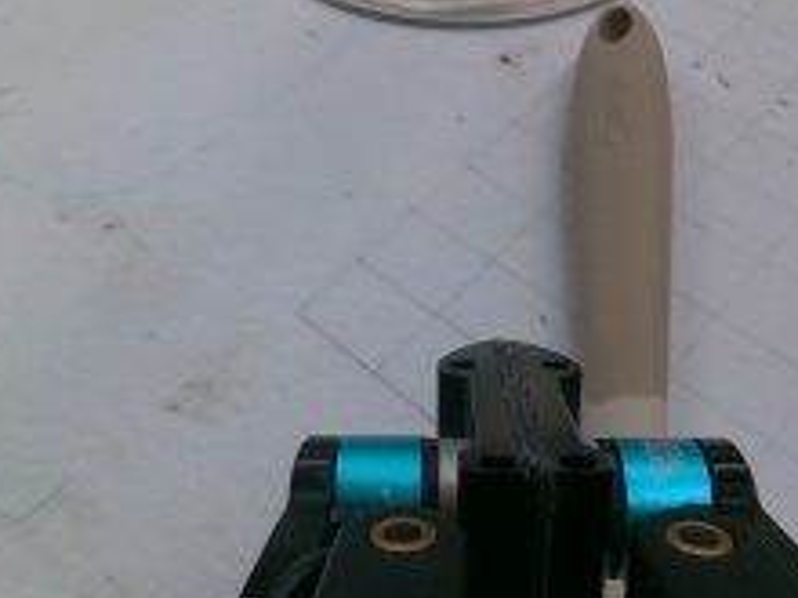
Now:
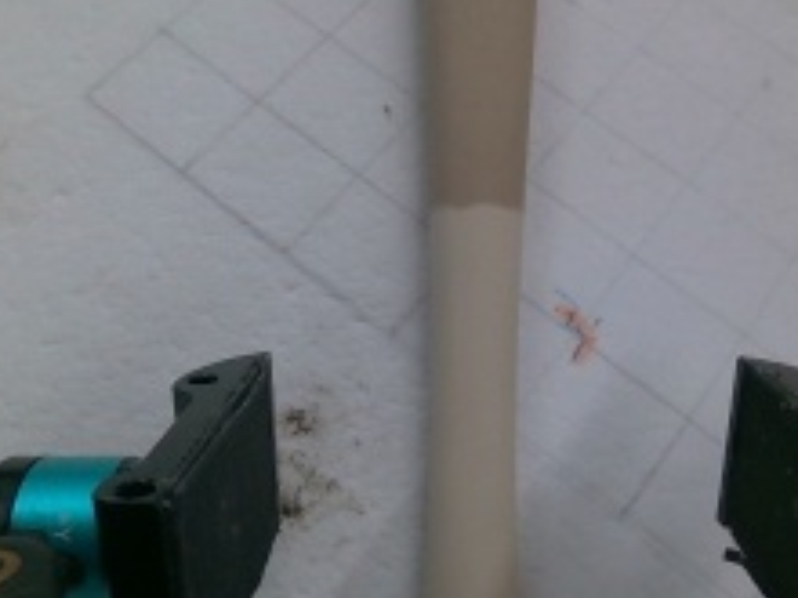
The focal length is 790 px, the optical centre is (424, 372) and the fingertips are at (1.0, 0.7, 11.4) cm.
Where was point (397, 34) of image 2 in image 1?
[549, 257]
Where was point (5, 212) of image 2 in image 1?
[233, 405]
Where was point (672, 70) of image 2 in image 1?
[794, 281]
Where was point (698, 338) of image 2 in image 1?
out of view
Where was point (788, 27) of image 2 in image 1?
out of view
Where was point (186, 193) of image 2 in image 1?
[378, 390]
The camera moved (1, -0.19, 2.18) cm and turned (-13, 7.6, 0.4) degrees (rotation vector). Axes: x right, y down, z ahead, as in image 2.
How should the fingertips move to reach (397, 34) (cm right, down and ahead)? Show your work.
In image 1: (549, 257)
Lens distortion: small
Without the rotation = (549, 257) rotated by (13, -7.6, -0.4) degrees = (446, 66)
Shift in x = 446 - 397 = 49 px
Pixels from centre = 446 - 424 = 22 px
Depth = (focal length · move right - pixels from centre · move ahead) / shift = (790 · 1 - 22 · 2.18) / 49 = (790 - 47.96) / 49 = 742.04 / 49 = 15.1 cm
Right of the camera = (x - centre x) · depth / focal length = (397 - 424) · 15.1 / 790 = -0.5 cm
Down from the camera = (y - centre y) · depth / focal length = (34 - 372) · 15.1 / 790 = -6.5 cm
Offset = (right, down, depth) - fingertips = (-0.5, -6.5, 15.1) - (1.0, 0.7, 11.4) = (-1.5, -7.2, 3.7) cm
Would the fingertips close on that exact spot? no
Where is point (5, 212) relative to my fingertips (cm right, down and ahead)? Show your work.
In image 1: (233, 405)
Lens distortion: small
Without the rotation = (233, 405) rotated by (13, -7.6, -0.4) degrees = (113, 223)
Shift in x = 113 - 5 = 108 px
Pixels from centre = 113 - 424 = -311 px
Depth = (focal length · move right - pixels from centre · move ahead) / shift = (790 · 1 - (-311) · 2.18) / 108 = (790 - (-677.98)) / 108 = 1467.98 / 108 = 13.6 cm
Right of the camera = (x - centre x) · depth / focal length = (5 - 424) · 13.6 / 790 = -7.2 cm
Down from the camera = (y - centre y) · depth / focal length = (212 - 372) · 13.6 / 790 = -2.8 cm
Offset = (right, down, depth) - fingertips = (-7.2, -2.8, 13.6) - (1.0, 0.7, 11.4) = (-8.2, -3.5, 2.2) cm
Would the fingertips close on that exact spot? no
